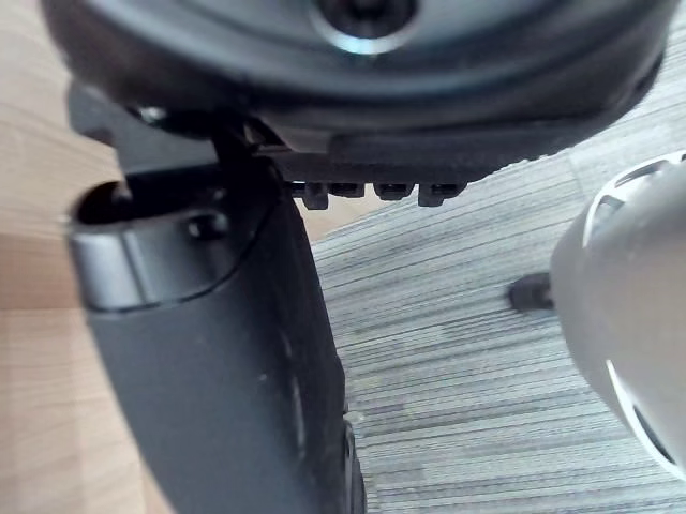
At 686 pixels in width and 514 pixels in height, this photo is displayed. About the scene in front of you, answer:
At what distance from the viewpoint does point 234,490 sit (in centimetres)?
6.2

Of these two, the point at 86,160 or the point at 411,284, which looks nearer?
the point at 86,160

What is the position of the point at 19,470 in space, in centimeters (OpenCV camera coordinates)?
(-46.0, 29.1, 42.9)

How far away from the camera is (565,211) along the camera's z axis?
19.80 inches

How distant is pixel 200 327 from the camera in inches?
1.97

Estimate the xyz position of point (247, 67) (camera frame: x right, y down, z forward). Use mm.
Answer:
(-14, -26, 42)

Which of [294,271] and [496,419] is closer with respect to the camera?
[294,271]

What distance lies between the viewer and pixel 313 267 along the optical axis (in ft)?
0.265

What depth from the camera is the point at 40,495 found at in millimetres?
443

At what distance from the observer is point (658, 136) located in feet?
1.547

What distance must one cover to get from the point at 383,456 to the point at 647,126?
66.8 cm

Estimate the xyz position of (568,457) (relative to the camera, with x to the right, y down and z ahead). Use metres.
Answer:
(0.316, 0.284, 0.465)

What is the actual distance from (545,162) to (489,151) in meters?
0.558

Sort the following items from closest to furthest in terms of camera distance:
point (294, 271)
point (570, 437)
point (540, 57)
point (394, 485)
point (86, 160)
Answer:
point (540, 57) < point (294, 271) < point (86, 160) < point (570, 437) < point (394, 485)

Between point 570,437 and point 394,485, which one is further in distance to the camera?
point 394,485

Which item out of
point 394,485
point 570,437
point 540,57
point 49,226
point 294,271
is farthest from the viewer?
point 394,485

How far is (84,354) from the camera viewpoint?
556mm

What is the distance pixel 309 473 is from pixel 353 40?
0.078 metres

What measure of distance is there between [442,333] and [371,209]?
0.844 ft

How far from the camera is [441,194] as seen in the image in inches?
4.06

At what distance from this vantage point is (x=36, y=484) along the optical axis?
17.48 inches

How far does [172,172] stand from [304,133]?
0.86 inches

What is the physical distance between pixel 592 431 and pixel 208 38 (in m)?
0.617
